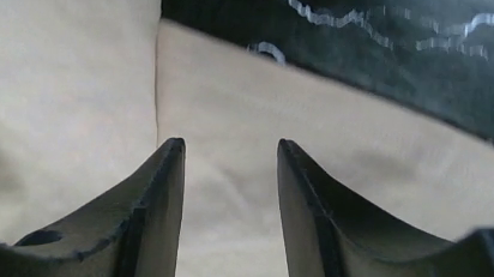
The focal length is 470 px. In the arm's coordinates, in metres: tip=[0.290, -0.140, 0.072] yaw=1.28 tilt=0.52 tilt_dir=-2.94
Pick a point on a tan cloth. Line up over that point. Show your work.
Tan cloth: at (223, 97)
Spot straight below the gripper: (266, 80)
Offset right in the image ≈ -0.020 m
Offset up in the image ≈ -0.010 m
Image right, in the arm's axes = (cos(yaw), sin(yaw)) = (cos(1.28), sin(1.28)) = (0.287, 0.958)
Image up, in the arm's axes = (-sin(yaw), cos(yaw)) = (-0.958, 0.287)
Move = offset right × image right + offset up × image up = -0.020 × (0.287, 0.958) + (-0.010) × (-0.958, 0.287) = (0.004, -0.022) m
Target = tip + move = (0.290, -0.140) + (0.004, -0.022) = (0.294, -0.162) m
Distance to move = √(0.004² + (-0.022)²) = 0.022 m
Lined up already (within 0.02 m)? 0.022 ≥ 0.02, so no
